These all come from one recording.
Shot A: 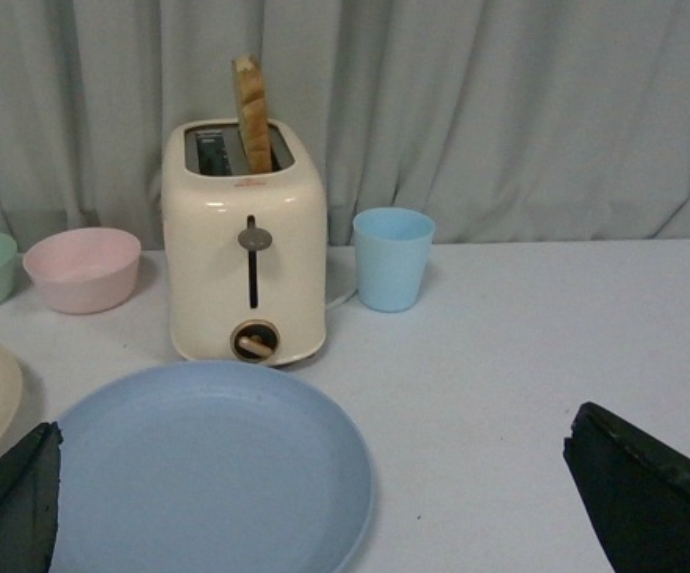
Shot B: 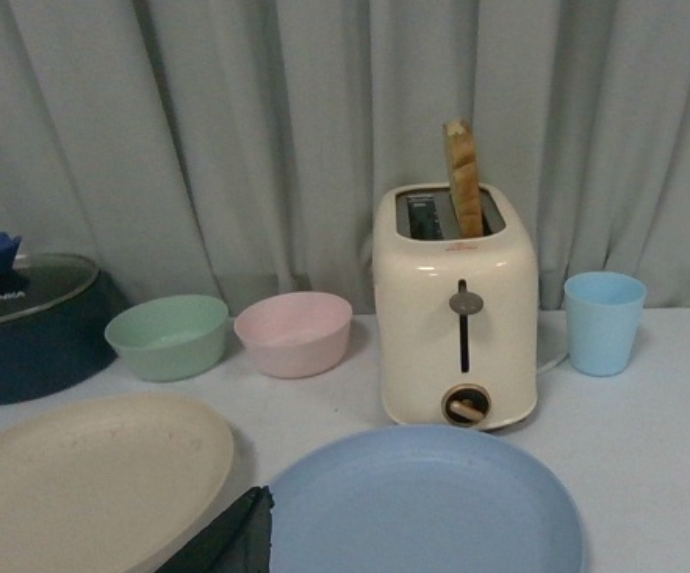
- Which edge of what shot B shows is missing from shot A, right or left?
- Left
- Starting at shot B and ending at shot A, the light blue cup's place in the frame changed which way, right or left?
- Left
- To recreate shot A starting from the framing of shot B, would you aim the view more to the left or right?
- Right
